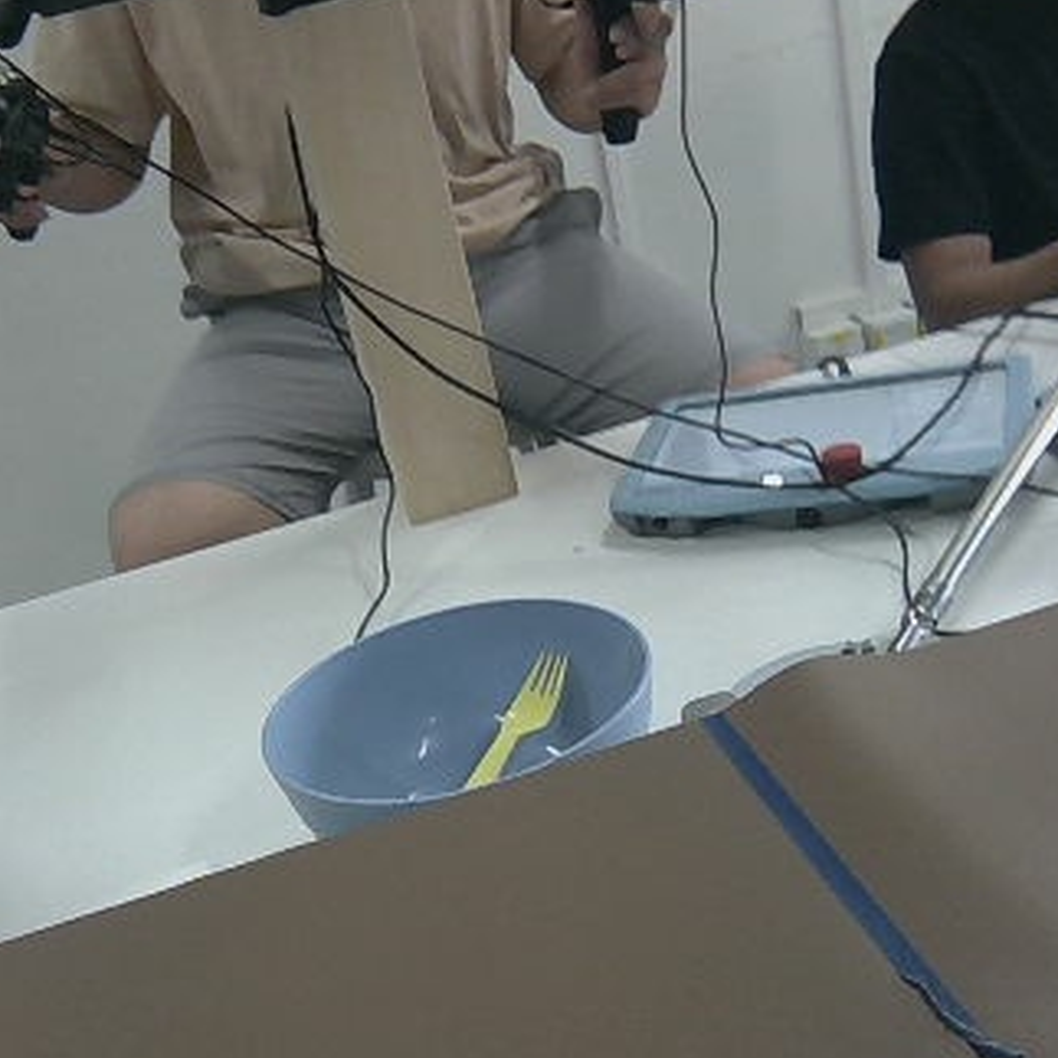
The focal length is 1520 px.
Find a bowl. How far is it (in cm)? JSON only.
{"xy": [384, 725], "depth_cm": 80.6}
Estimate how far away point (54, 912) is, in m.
0.834
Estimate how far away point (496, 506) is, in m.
1.214
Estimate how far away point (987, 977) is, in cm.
48.6
